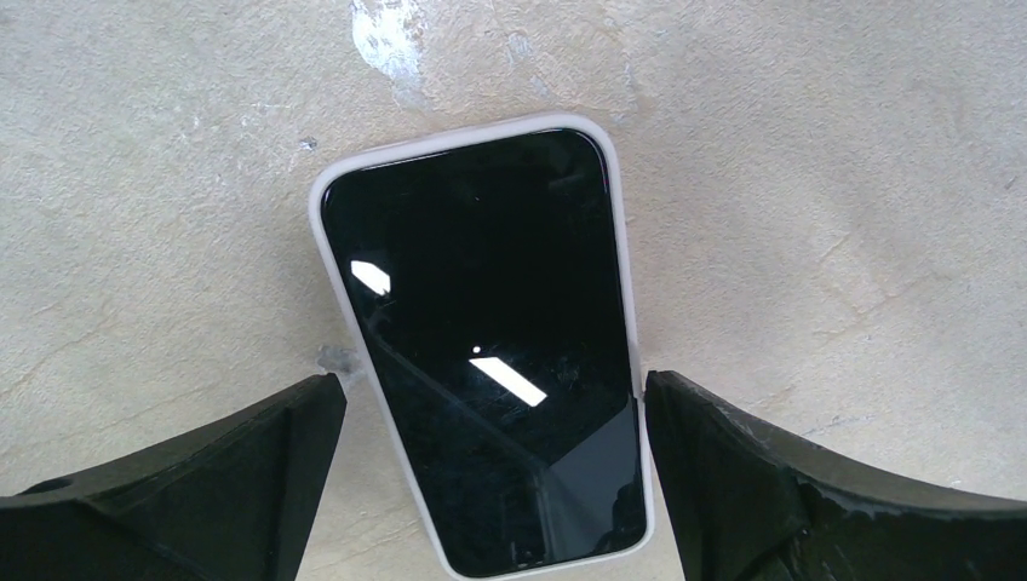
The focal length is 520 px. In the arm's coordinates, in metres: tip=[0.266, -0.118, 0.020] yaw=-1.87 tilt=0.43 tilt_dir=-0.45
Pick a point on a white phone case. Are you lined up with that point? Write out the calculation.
White phone case: pixel (485, 351)
Going straight down, the gripper lands at: (494, 383)
Gap right in the image ≈ -0.003 m
Gap up in the image ≈ 0.012 m
Image right, in the arm's axes = (cos(yaw), sin(yaw)) = (cos(-1.87), sin(-1.87)) = (-0.295, -0.956)
Image up, in the arm's axes = (-sin(yaw), cos(yaw)) = (0.956, -0.295)
Move = gap right × image right + gap up × image up = -0.003 × (-0.295, -0.956) + 0.012 × (0.956, -0.295) = (0.012, -0.001) m
Goal = tip + move = (0.266, -0.118) + (0.012, -0.001) = (0.278, -0.119) m
Distance to move = √(0.012² + (-0.001)²) = 0.012 m
Lined up (within 0.02 m)? 0.012 < 0.02, so yes
